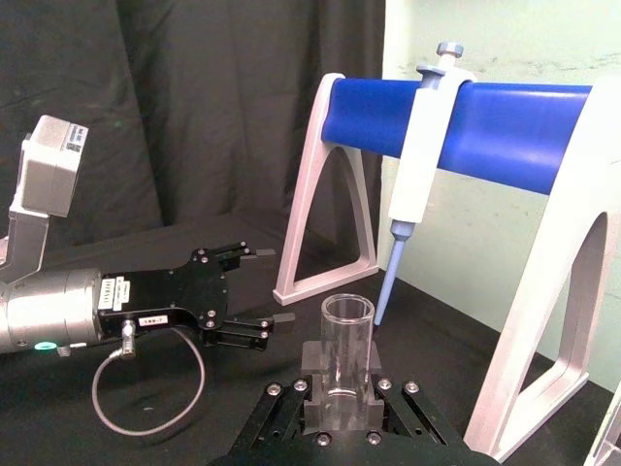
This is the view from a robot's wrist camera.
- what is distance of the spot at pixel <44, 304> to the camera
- Roughly 0.265 m.
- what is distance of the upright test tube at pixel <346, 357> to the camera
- Roughly 0.134 m.
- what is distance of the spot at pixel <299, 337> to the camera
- Roughly 0.443 m.
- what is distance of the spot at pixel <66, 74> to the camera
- Roughly 0.548 m.
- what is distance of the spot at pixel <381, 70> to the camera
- Roughly 0.809 m.
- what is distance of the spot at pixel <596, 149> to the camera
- Roughly 0.218 m.
